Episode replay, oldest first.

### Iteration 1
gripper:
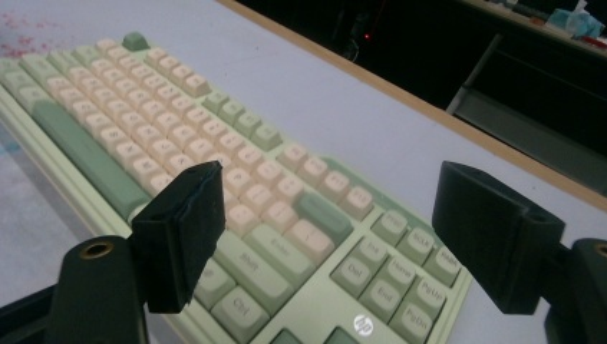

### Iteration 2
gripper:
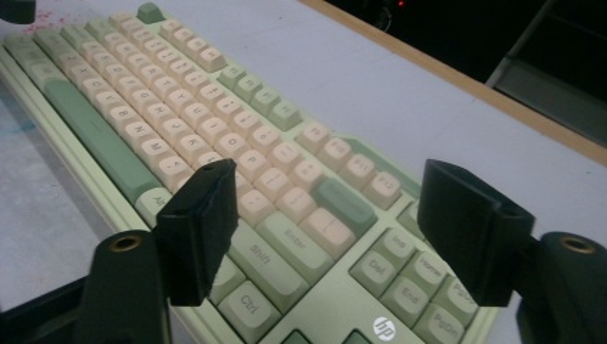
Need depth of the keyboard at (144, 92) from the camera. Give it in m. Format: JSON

{"estimate_m": 0.213}

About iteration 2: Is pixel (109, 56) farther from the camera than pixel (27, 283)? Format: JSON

{"estimate": true}

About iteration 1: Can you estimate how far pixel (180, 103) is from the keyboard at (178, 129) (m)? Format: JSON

{"estimate_m": 0.031}

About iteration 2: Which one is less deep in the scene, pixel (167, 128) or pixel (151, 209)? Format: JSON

{"estimate": "pixel (151, 209)"}

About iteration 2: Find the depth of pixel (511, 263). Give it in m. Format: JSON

{"estimate_m": 0.072}

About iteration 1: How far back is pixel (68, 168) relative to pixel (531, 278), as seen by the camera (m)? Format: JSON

{"estimate_m": 0.119}

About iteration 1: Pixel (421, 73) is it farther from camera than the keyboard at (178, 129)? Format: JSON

{"estimate": true}

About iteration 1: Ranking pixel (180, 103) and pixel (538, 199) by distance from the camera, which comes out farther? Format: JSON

{"estimate": "pixel (538, 199)"}

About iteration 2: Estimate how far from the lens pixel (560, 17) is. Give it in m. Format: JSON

{"estimate_m": 1.205}

